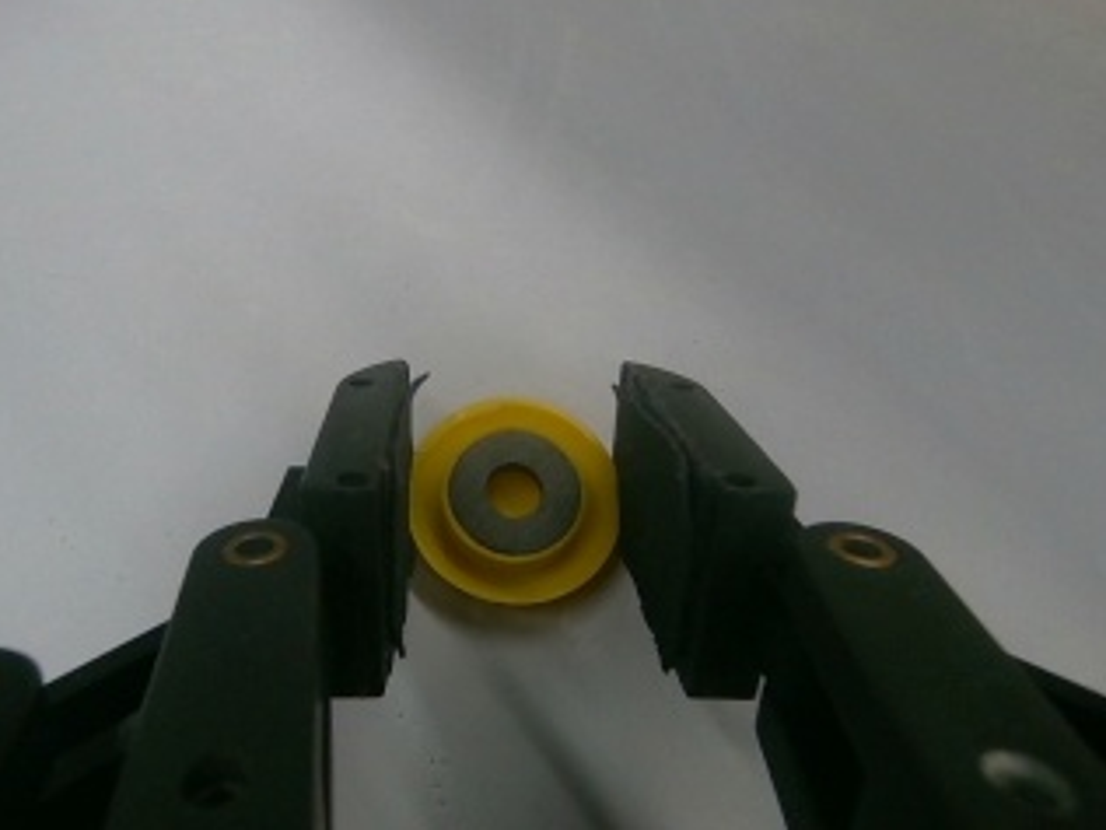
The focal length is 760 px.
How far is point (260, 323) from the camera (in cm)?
12.3
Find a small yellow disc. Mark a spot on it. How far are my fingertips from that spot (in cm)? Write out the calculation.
Where the fingertips would meet: pixel (513, 468), depth ≈ 11.2 cm
Small yellow disc: pixel (533, 576), depth ≈ 9.0 cm
Ahead = object depth - fingertip depth = 9.0 - 11.2 = -2.2 cm
Right of the fingertips ≈ 0.1 cm
Down from the fingertips ≈ 1.1 cm
Distance = sqrt(ahead^2 + right^2 + down^2) = sqrt((-2.2)^2 + 0.1^2 + 1.1^2) = 2.5 cm
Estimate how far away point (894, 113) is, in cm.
15.0
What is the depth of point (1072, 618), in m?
0.10
